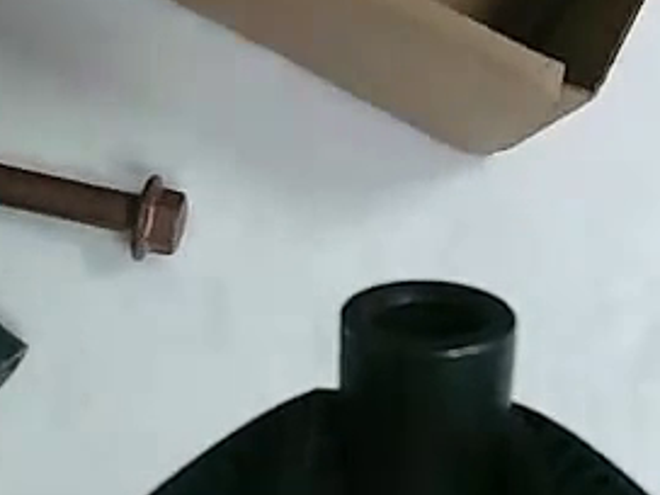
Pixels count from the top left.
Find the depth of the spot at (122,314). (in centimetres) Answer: 27cm
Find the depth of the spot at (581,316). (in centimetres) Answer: 28cm
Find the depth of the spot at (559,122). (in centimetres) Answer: 29cm
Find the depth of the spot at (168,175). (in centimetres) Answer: 27cm
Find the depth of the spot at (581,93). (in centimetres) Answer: 22cm
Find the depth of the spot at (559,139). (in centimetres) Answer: 29cm
